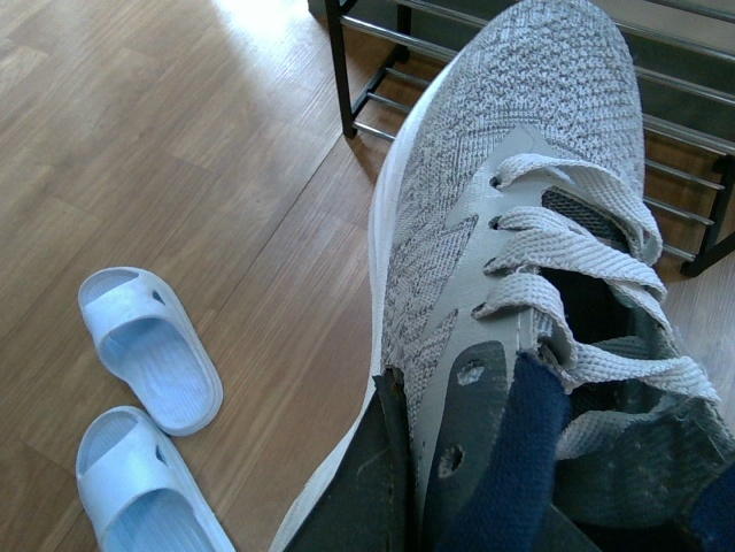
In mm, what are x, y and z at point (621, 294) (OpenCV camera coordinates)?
(52, 2, 93)

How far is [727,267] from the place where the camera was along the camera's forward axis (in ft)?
2.118

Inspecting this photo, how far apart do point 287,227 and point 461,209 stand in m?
0.634

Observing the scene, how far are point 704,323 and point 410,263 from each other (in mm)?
676

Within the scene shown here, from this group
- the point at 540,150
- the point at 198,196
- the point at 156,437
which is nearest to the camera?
the point at 540,150

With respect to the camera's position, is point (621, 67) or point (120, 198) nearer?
point (621, 67)

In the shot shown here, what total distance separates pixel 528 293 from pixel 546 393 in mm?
17

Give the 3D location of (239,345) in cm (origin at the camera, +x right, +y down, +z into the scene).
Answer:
(-17.8, 8.8, 64.2)

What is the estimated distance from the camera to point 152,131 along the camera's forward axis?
2.706 feet

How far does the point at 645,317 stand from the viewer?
92 millimetres

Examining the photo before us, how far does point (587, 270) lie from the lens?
8.9cm

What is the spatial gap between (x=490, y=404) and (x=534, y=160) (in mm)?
63

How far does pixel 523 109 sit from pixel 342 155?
0.682 meters

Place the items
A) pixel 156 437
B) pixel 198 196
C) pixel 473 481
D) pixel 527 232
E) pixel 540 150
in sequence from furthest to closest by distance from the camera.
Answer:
pixel 198 196 > pixel 156 437 > pixel 540 150 > pixel 527 232 > pixel 473 481

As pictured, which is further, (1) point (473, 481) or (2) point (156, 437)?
(2) point (156, 437)

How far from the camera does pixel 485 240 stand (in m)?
0.095

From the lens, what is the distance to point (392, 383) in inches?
3.28

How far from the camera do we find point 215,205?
0.744 metres

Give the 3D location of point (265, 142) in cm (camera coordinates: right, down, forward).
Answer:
(-17.7, -24.6, 80.2)

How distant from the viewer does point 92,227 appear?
0.739 m

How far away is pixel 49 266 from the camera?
0.713 metres

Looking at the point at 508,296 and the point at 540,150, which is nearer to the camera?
the point at 508,296

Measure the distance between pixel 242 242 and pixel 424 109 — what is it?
1.962ft
